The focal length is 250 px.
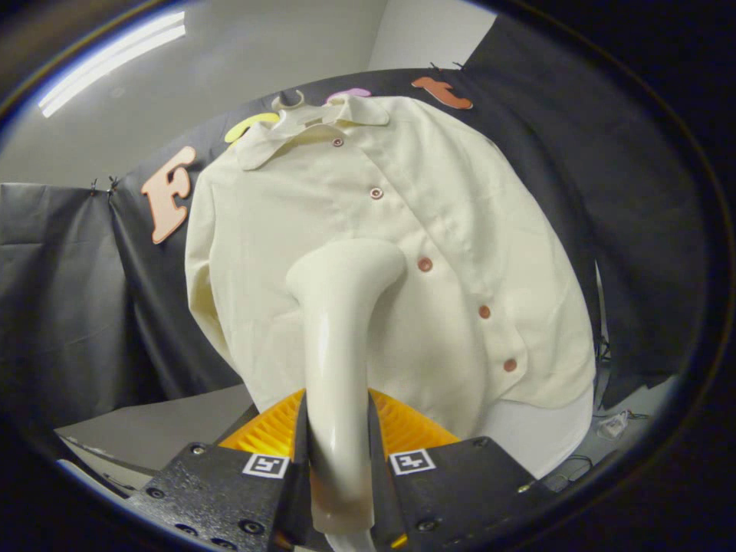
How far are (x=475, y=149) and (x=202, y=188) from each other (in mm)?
381

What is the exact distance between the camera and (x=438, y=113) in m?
0.31

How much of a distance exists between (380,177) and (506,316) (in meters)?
0.21

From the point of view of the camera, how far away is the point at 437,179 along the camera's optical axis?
0.879ft

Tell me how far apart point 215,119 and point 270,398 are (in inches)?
42.51

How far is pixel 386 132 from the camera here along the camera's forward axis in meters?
0.28

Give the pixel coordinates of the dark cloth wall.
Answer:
(51, 307)

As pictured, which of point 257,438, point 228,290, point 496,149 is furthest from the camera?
point 496,149

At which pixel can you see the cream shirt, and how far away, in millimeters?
[458,229], 251 millimeters

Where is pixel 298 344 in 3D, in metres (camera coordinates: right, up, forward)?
(-0.063, -0.073, 0.218)

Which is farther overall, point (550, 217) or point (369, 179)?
point (550, 217)

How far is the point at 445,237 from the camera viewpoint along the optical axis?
24.8 cm

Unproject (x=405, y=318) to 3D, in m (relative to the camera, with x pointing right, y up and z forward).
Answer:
(0.034, -0.044, 0.223)

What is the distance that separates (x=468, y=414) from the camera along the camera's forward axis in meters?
0.19

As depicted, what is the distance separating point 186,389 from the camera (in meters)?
0.51

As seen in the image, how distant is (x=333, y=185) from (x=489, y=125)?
2.672 feet

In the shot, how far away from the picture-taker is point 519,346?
0.695 feet

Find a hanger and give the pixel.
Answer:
[294, 118]

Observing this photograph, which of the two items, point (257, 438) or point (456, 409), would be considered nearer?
point (257, 438)

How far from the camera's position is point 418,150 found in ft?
0.92
